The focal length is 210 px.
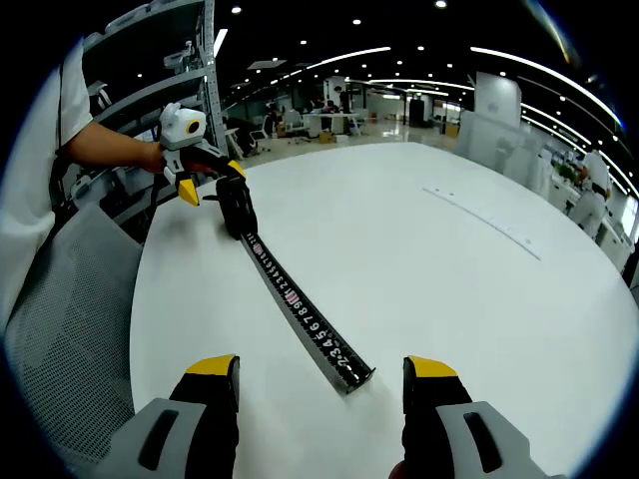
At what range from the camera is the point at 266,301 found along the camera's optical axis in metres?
0.216

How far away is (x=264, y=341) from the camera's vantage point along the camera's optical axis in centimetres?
17.6

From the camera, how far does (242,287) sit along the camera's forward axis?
234 millimetres

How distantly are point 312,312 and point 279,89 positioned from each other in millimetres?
6256

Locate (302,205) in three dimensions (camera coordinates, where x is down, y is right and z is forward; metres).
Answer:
(-0.088, -0.038, 0.385)

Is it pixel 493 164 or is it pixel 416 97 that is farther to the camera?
pixel 416 97

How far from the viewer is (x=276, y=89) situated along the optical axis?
4.374 metres

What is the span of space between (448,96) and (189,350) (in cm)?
663.6

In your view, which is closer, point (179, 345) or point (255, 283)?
point (179, 345)

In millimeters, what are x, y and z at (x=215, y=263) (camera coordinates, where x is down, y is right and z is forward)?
(16, -151, 271)

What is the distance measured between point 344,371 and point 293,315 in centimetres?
7.5

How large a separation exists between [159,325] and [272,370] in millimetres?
158

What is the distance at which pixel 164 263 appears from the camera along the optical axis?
281 mm

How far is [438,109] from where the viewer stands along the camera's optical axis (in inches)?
161.77

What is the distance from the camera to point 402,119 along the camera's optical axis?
4542mm

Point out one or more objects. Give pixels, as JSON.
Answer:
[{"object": "grey mesh chair", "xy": [70, 300]}]

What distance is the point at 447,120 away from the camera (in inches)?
156.99

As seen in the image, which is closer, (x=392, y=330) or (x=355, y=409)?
(x=355, y=409)
